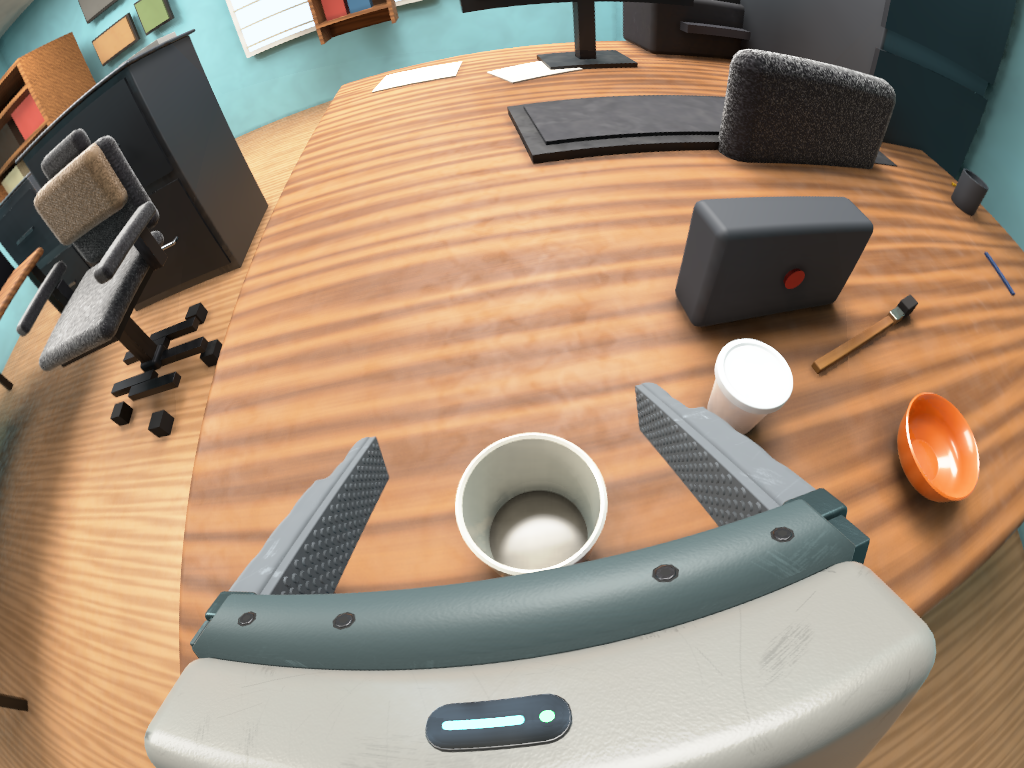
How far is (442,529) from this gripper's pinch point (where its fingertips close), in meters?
0.173

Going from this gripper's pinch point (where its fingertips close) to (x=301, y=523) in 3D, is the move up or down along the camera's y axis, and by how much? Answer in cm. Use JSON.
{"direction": "down", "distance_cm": 2.2}

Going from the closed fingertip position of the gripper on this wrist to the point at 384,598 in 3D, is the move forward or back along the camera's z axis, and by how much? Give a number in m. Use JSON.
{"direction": "back", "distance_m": 0.134}

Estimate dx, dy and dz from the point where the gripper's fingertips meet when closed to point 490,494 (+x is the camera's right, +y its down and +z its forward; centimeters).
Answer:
(-1.4, 5.6, 9.8)

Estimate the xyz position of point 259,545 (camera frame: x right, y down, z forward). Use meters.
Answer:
(-0.241, 0.154, 0.340)

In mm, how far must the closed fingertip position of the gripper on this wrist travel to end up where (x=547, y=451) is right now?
79

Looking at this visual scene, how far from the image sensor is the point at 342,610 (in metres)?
0.070

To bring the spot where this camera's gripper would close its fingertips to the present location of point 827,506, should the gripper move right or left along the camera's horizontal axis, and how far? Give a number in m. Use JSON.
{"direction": "right", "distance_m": 0.076}

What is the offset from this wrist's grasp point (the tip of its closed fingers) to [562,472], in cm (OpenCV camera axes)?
(3.8, 3.8, 9.2)

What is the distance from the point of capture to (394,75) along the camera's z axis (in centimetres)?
111.3

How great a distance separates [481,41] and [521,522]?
448.1 centimetres

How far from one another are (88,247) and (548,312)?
2.057 m

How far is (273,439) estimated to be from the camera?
404 millimetres

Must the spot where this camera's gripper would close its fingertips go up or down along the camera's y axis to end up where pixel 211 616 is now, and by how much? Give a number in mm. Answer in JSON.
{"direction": "down", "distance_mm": 36}

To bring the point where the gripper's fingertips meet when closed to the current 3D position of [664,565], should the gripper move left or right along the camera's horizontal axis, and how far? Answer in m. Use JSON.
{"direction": "right", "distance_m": 0.029}

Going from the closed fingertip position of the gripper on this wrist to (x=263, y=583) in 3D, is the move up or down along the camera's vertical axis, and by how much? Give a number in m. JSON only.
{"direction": "down", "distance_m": 0.030}

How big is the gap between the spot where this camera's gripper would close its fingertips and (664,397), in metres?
0.076

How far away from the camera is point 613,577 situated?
6.8 centimetres

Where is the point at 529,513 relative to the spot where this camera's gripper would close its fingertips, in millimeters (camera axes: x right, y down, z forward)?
(16, 80, 127)
